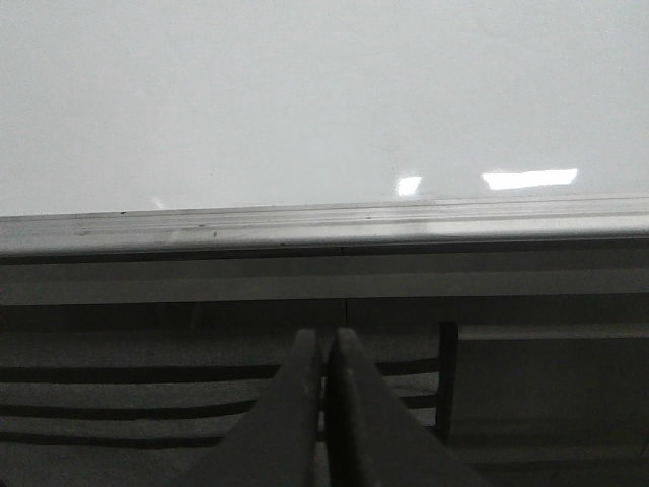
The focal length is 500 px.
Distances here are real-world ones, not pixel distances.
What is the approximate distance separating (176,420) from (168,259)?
0.642ft

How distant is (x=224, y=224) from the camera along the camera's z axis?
256 millimetres

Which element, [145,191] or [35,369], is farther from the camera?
[35,369]

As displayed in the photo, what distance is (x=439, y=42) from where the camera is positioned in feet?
0.805

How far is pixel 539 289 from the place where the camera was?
0.874 feet

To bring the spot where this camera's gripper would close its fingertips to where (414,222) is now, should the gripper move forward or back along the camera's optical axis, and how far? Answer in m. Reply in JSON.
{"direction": "forward", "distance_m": 0.129}

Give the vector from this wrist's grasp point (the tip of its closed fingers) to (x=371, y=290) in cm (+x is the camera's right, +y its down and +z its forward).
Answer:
(2.6, 0.5, 16.3)

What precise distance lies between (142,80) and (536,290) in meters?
0.235

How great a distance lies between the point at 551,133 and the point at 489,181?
3.6 cm

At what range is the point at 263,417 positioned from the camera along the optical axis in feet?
0.249

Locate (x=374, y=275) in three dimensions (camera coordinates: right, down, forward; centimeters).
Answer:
(2.7, 2.8, 27.0)

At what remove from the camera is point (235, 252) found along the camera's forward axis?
0.844 ft

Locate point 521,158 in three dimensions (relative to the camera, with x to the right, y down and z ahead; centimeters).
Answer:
(9.5, -3.1, 24.3)

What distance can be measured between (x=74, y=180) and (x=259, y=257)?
0.351 ft

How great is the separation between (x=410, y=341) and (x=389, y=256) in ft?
0.336

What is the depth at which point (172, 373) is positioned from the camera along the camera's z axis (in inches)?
14.49

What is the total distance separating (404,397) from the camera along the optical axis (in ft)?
1.215

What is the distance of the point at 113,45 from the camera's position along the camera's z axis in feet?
0.861

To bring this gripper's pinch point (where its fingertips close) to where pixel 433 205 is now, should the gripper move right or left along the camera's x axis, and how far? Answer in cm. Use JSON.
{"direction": "right", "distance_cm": 5.4}

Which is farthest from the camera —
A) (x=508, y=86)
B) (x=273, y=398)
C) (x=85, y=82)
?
(x=85, y=82)

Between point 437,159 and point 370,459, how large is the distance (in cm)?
19.8

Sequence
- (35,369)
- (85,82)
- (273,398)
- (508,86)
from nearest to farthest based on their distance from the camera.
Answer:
(273,398), (508,86), (85,82), (35,369)

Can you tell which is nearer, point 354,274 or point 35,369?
point 354,274

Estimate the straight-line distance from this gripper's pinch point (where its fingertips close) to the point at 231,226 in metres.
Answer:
0.151

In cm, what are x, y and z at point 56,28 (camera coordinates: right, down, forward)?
(-14.1, -10.2, 26.5)

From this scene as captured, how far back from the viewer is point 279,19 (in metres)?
0.253
